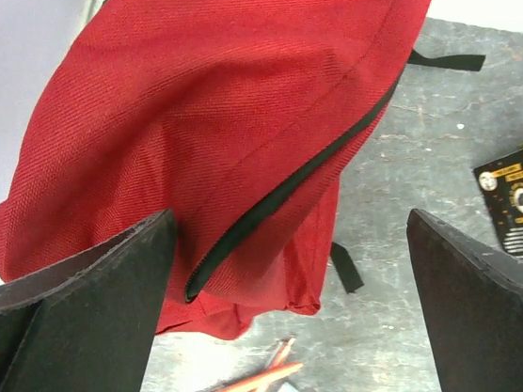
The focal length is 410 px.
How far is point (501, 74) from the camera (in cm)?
54.6
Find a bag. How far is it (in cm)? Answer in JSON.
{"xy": [216, 95], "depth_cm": 15.3}
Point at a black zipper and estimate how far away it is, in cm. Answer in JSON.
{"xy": [266, 206], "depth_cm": 15.0}
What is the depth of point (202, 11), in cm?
15.4
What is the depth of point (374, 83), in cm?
15.9
